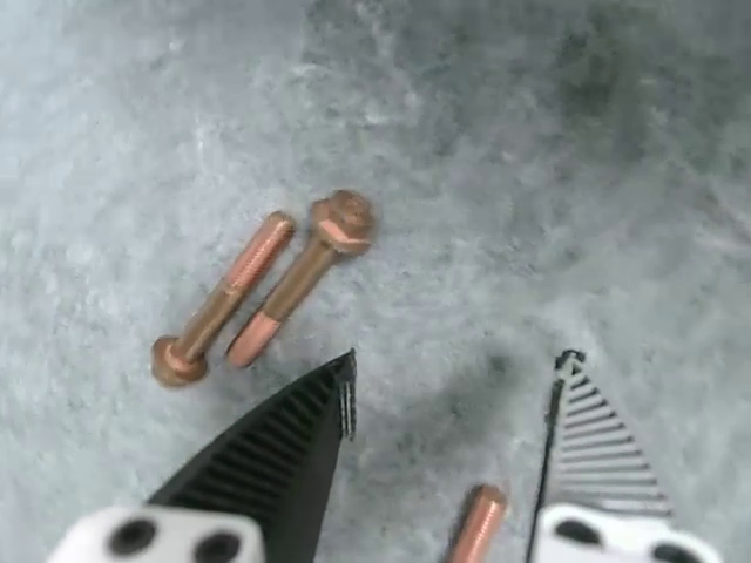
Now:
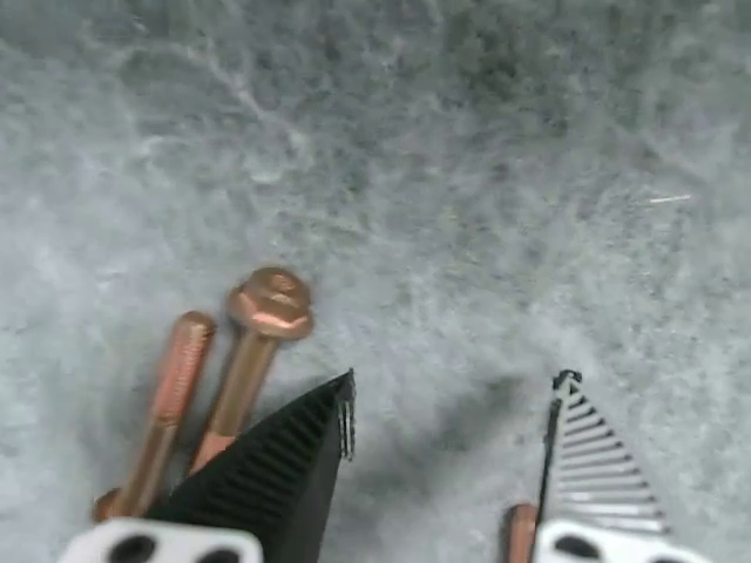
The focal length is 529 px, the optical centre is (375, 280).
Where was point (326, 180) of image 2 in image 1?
[423, 137]
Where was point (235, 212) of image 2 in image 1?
[345, 142]
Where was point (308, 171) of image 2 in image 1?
[409, 128]
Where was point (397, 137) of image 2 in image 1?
[490, 120]
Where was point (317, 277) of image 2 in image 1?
[384, 215]
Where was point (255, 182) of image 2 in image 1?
[368, 123]
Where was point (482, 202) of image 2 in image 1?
[541, 197]
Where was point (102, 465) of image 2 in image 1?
[174, 313]
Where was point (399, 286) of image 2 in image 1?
[446, 246]
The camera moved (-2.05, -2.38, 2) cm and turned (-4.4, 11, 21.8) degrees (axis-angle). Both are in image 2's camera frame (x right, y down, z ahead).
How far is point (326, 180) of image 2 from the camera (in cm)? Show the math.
Match in image 1: (423, 137)
Lens distortion: small
With the camera's turn undone = (423, 137) rotated by (4.4, -11, -21.8) degrees = (257, 103)
Shift in y = 103 - 180 = -77 px
Pixels from centre = 103 - 280 = -177 px
Depth = (focal length · move down - pixels from centre · move ahead) / shift = (529 · (-2.38) - (-177) · 2) / (-77) = (-1259.02 - (-354)) / (-77) = -905.02 / (-77) = 11.8 cm
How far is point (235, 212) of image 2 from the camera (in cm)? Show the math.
Match in image 1: (345, 142)
Lens distortion: small
With the camera's turn undone = (345, 142) rotated by (4.4, -11, -21.8) degrees = (180, 134)
Shift in y = 134 - 212 = -78 px
Pixels from centre = 134 - 280 = -146 px
Depth = (focal length · move down - pixels from centre · move ahead) / shift = (529 · (-2.38) - (-146) · 2) / (-78) = (-1259.02 - (-292)) / (-78) = -967.02 / (-78) = 12.4 cm
